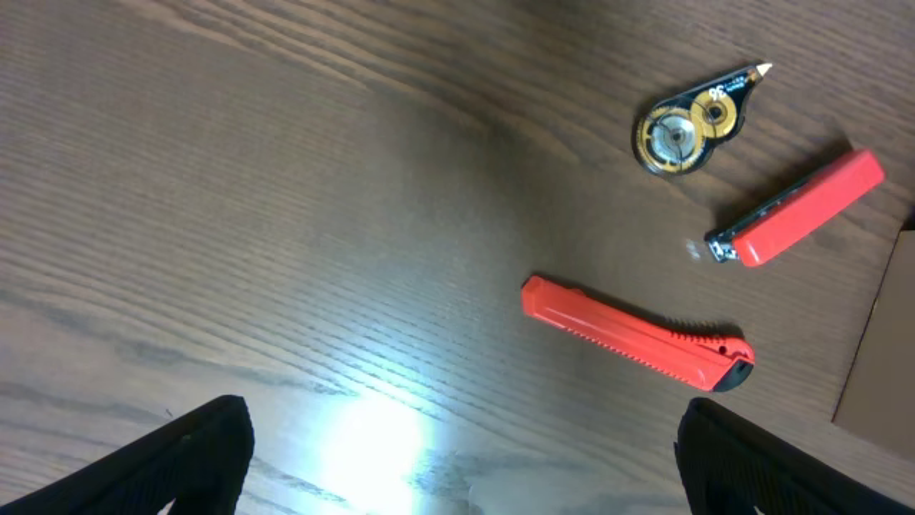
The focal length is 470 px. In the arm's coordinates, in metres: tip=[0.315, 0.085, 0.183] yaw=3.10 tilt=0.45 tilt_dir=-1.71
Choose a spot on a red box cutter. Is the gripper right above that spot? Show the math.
Red box cutter: at (709, 362)
Spot straight below the gripper: (443, 310)
Gap right in the picture ≈ 0.162 m
Gap up in the picture ≈ -0.028 m
Picture right, in the arm's axes = (cos(yaw), sin(yaw)) = (cos(3.10), sin(3.10)) = (-0.999, 0.042)
Picture up, in the arm's axes = (-sin(yaw), cos(yaw)) = (-0.042, -0.999)
Move = gap right × picture right + gap up × picture up = 0.162 × (-0.999, 0.042) + (-0.028) × (-0.042, -0.999) = (-0.161, 0.035) m
New position = tip + move = (0.315, 0.085) + (-0.161, 0.035) = (0.154, 0.120) m
Length of the move = √((-0.161)² + 0.035²) = 0.165 m
Lined up (within 0.02 m)? 0.165 ≥ 0.02, so no
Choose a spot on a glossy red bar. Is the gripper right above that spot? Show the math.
Glossy red bar: at (849, 178)
Spot straight below the gripper: (443, 310)
Gap right in the picture ≈ 0.231 m
Gap up in the picture ≈ 0.082 m
Picture right, in the arm's axes = (cos(yaw), sin(yaw)) = (cos(3.10), sin(3.10)) = (-0.999, 0.042)
Picture up, in the arm's axes = (-sin(yaw), cos(yaw)) = (-0.042, -0.999)
Move = gap right × picture right + gap up × picture up = 0.231 × (-0.999, 0.042) + 0.082 × (-0.042, -0.999) = (-0.234, -0.072) m
New position = tip + move = (0.315, 0.085) + (-0.234, -0.072) = (0.081, 0.013) m
Length of the move = √((-0.234)² + (-0.072)²) = 0.245 m
Lined up (within 0.02 m)? 0.245 ≥ 0.02, so no
